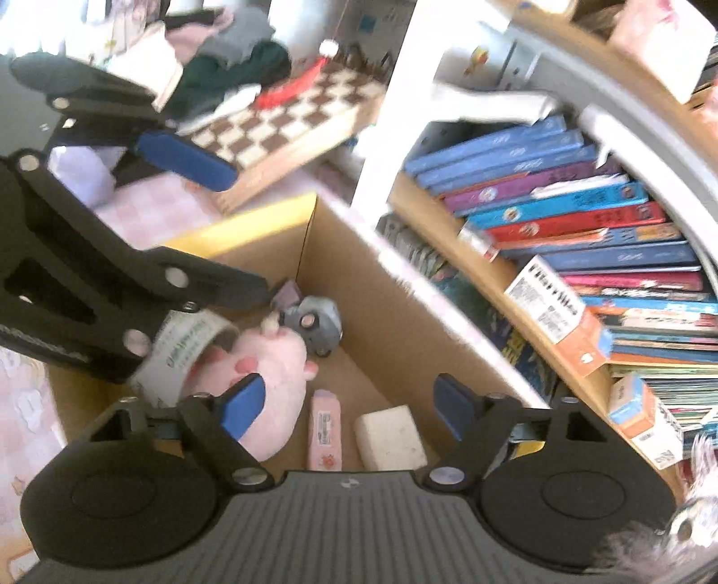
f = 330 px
More than 200 millimeters between the camera and the checkerboard at pixel (287, 130)?
Answer: yes
What's the spatial distance between the gray plush toy at pixel (317, 319) and the box at pixel (386, 288)? Use millimetres. Roughly is fine. Digits only.
Answer: 59
Measure how far the surface at (488, 383) and the checkerboard at pixel (287, 130) are from each other. Use millimetres. Roughly is fine. Digits only.
Answer: 348
Okay, the block at pixel (391, 438) versus the bookshelf at pixel (453, 225): which one's closer to the camera?
Answer: block
What's the range from the camera to the gray plush toy at pixel (317, 319)? Use millimetres. Roughly is fine. Digits only.
Answer: 251
whether the small bottle at pixel (324, 429) is farther from the viewer than the surface at (488, 383)
Answer: yes
Say how far the surface at (199, 325) is from the small bottle at pixel (324, 429). Use millimetres. Roughly is fine. Digits only.
Answer: 117
